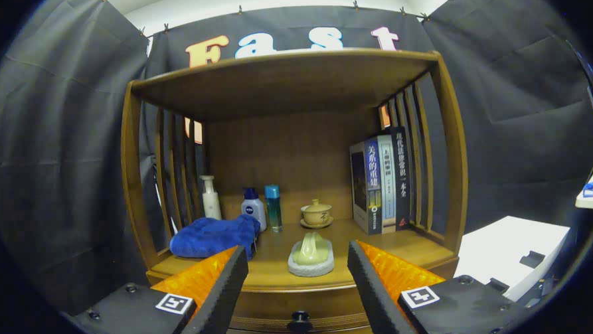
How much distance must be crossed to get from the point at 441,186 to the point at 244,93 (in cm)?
110.1

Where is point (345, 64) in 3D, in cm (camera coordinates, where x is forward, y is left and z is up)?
(32.8, -8.5, 20.0)

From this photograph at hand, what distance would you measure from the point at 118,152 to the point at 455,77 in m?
2.113

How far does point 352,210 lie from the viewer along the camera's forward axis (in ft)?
2.093

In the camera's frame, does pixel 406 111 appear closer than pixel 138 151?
No

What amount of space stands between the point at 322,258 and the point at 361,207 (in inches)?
9.76

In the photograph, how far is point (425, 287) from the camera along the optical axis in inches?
2.64

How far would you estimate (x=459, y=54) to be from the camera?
1.059 meters

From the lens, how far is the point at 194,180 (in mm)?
544

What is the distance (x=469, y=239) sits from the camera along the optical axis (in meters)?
0.525

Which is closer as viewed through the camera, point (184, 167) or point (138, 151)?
point (138, 151)

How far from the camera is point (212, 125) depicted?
2.147ft

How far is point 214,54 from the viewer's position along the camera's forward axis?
1097mm

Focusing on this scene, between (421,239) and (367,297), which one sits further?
(421,239)

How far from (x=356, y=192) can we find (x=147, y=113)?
1.200 metres

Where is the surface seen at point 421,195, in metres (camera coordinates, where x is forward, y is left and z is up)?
(0.431, -0.282, -0.076)

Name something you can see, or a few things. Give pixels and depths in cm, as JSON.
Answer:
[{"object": "wooden cabinet", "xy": [297, 178], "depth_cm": 65.5}, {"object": "saucer", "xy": [318, 226], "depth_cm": 56.8}]

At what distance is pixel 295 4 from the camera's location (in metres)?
1.132
